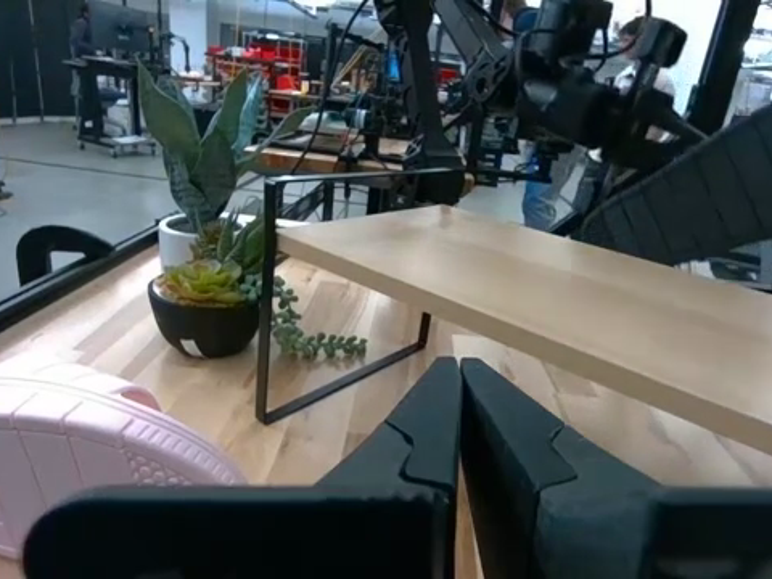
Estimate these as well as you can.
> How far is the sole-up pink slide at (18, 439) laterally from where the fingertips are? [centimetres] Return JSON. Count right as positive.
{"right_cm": -19.2}
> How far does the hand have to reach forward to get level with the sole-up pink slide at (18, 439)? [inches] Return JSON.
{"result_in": 3.9}
